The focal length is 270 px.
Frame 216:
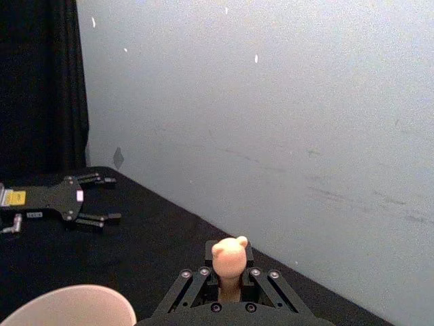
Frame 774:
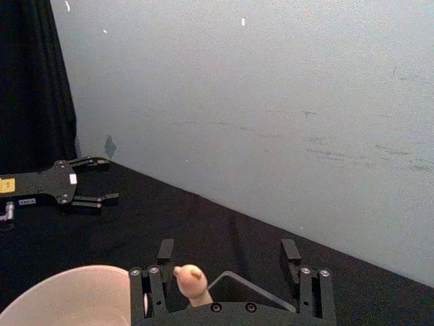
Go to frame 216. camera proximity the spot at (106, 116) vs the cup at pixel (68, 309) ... The cup at pixel (68, 309)
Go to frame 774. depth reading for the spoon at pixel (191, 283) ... 6.6 in
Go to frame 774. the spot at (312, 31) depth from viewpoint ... 15.2 in
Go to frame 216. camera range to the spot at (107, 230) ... 21.9 in
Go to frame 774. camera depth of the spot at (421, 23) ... 12.3 in
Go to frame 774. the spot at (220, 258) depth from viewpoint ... 16.7 in
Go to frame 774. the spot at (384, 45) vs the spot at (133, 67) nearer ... The spot at (384, 45)
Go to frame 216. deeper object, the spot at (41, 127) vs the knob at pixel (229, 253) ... The spot at (41, 127)
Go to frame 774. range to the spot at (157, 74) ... 24.2 in
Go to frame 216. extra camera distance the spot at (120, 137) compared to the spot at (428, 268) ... 18.6 in
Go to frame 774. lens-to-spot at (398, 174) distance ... 14.5 in
